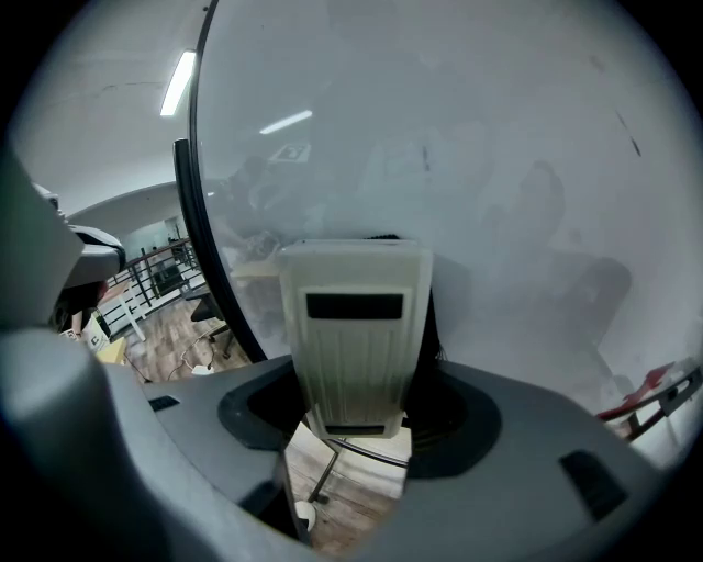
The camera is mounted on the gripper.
the point at <260, 327> camera depth:
18.2cm
d(the cream ribbed eraser at pixel <355, 339>, the point at <321, 414>):
5.9cm
estimated depth of the cream ribbed eraser at pixel <355, 339>:
6.2cm
distance between the point at <290, 134> and the point at <260, 327>:
19.6cm
the point at <290, 134> camera range:
7.1cm
front-most of the point at <259, 209>, the point at <343, 122>:
the point at <343, 122>
